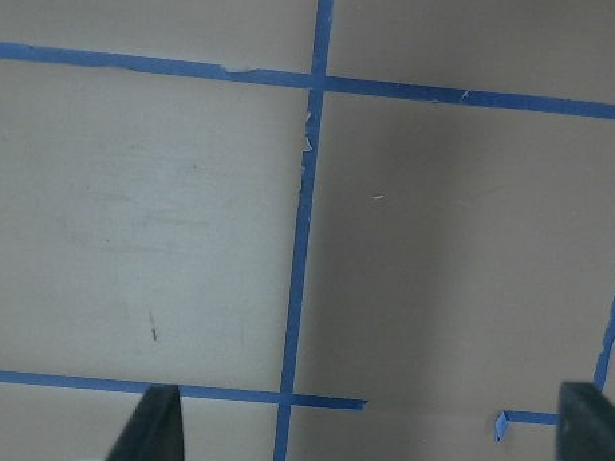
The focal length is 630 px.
| distance camera to the surface at (89, 161) | 0.43 metres. |
| the surface at (181, 105) camera distance | 0.42 metres. |
| depth of the surface at (316, 185) | 0.44 metres. |
